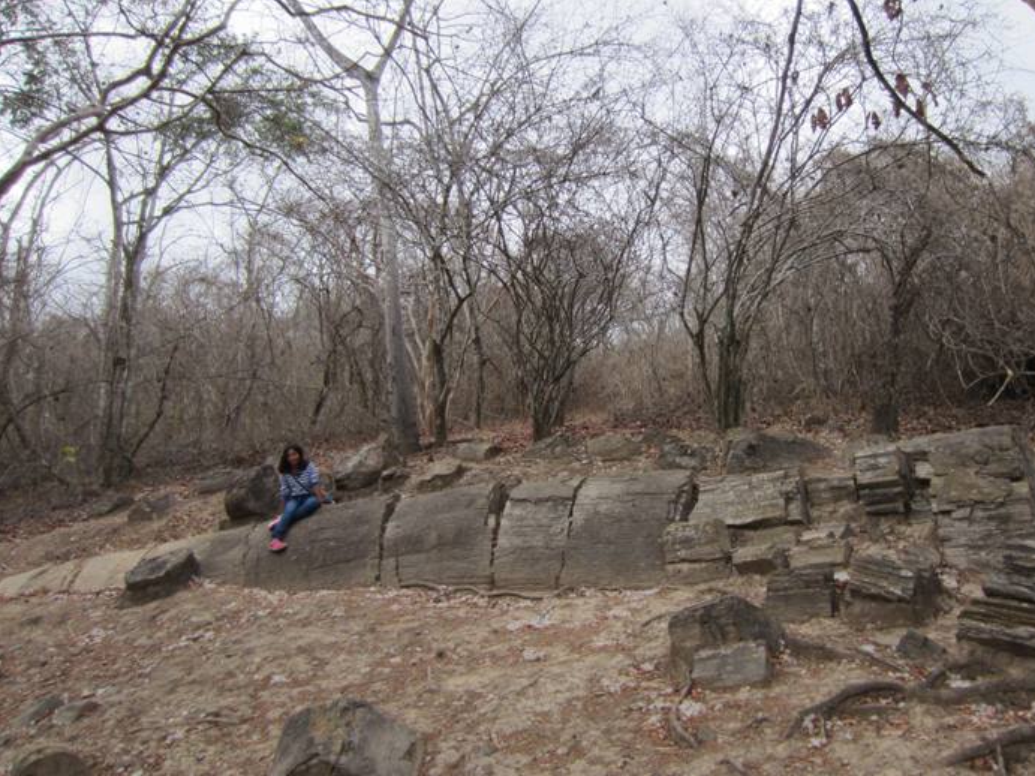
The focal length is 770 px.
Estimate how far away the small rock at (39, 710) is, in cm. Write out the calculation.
Edges: (16, 725), (61, 696)
Actual size ≈ 33.6 cm
Apparent size = √((61 - 16)² + (725 - 696)²) = 54 px
Depth = focal length × actual size / apparent size = 770 × 33.6 / 54 = 479.1 cm
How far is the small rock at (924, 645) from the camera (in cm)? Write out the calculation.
Edges: (898, 641), (947, 653)
Actual size ≈ 25.2 cm
Apparent size = √((947 - 898)² + (653 - 641)²) = 50 px
Depth = focal length × actual size / apparent size = 770 × 25.2 / 50 = 388.1 cm
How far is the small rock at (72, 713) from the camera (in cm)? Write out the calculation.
Edges: (51, 721), (99, 703)
Actual size ≈ 32.2 cm
Apparent size = √((99 - 51)² + (721 - 703)²) = 51 px
Depth = focal length × actual size / apparent size = 770 × 32.2 / 51 = 486.2 cm
